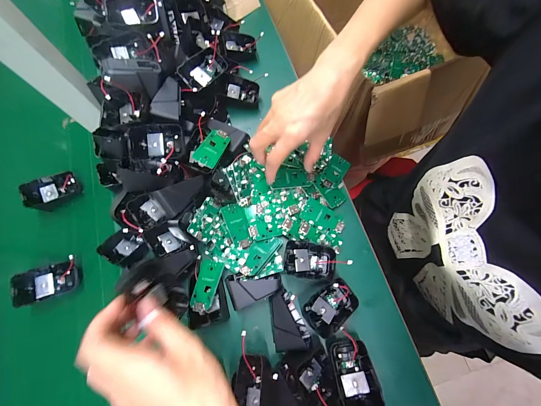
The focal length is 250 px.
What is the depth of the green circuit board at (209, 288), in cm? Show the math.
Edges: (212, 259), (200, 314)
Real size ≈ 7.3 cm
Size in pixels = √((212 − 200)² + (314 − 259)²) = 56 px
Depth = focal length × real size ÷ size in pixels = 250 × 7.3 ÷ 56 = 32.6 cm
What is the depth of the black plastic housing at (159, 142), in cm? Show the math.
Edges: (127, 143), (185, 141)
Real size ≈ 7.4 cm
Size in pixels = √((185 − 127)² + (143 − 141)²) = 58 px
Depth = focal length × real size ÷ size in pixels = 250 × 7.4 ÷ 58 = 31.9 cm
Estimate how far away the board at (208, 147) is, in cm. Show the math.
Edges: (221, 130), (200, 166)
Real size ≈ 5.8 cm
Size in pixels = √((221 − 200)² + (166 − 130)²) = 42 px
Depth = focal length × real size ÷ size in pixels = 250 × 5.8 ÷ 42 = 34.5 cm
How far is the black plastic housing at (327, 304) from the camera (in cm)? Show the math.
Edges: (309, 325), (352, 291)
Real size ≈ 6.9 cm
Size in pixels = √((352 − 309)² + (325 − 291)²) = 55 px
Depth = focal length × real size ÷ size in pixels = 250 × 6.9 ÷ 55 = 31.4 cm
